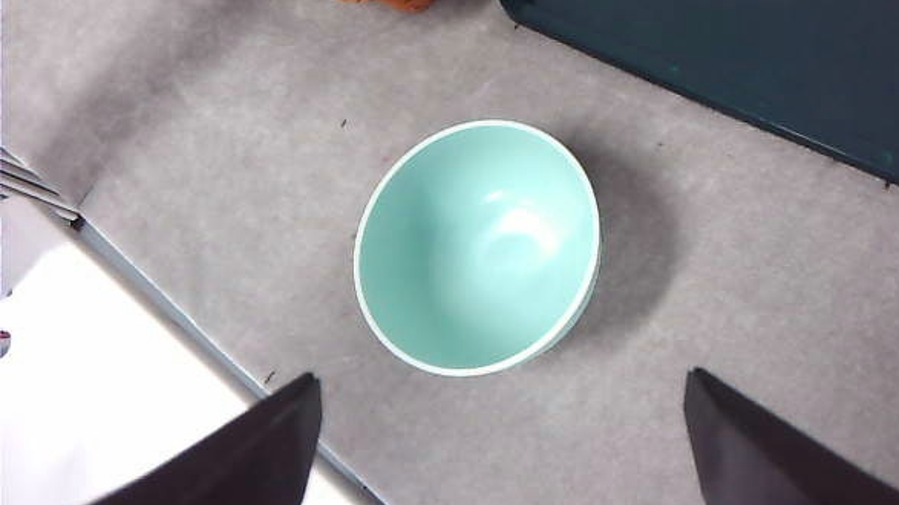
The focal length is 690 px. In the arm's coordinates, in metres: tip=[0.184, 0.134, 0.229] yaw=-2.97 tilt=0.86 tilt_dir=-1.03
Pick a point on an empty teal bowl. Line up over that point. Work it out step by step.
Empty teal bowl: pixel (477, 247)
Going straight down, the gripper lands at: (685, 476)
Offset right in the image ≈ -0.096 m
Offset up in the image ≈ 0.116 m
Image right, in the arm's axes = (cos(yaw), sin(yaw)) = (cos(-2.97), sin(-2.97)) = (-0.985, -0.171)
Image up, in the arm's axes = (-sin(yaw), cos(yaw)) = (0.171, -0.985)
Move = offset right × image right + offset up × image up = -0.096 × (-0.985, -0.171) + 0.116 × (0.171, -0.985) = (0.114, -0.098) m
Goal = tip + move = (0.184, 0.134) + (0.114, -0.098) = (0.298, 0.036) m
Length of the move = √(0.114² + (-0.098)²) = 0.150 m
Lined up before the move (within 0.02 m)? 0.150 ≥ 0.02, so no
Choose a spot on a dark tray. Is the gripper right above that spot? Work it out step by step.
Dark tray: pixel (768, 0)
Going straight down, the gripper lands at: (685, 476)
Offset right in the image ≈ 0.066 m
Offset up in the image ≈ 0.226 m
Image right, in the arm's axes = (cos(yaw), sin(yaw)) = (cos(-2.97), sin(-2.97)) = (-0.985, -0.171)
Image up, in the arm's axes = (-sin(yaw), cos(yaw)) = (0.171, -0.985)
Move = offset right × image right + offset up × image up = 0.066 × (-0.985, -0.171) + 0.226 × (0.171, -0.985) = (-0.026, -0.234) m
Goal = tip + move = (0.184, 0.134) + (-0.026, -0.234) = (0.158, -0.100) m
Length of the move = √((-0.026)² + (-0.234)²) = 0.235 m
Lined up (within 0.02 m)? 0.235 ≥ 0.02, so no
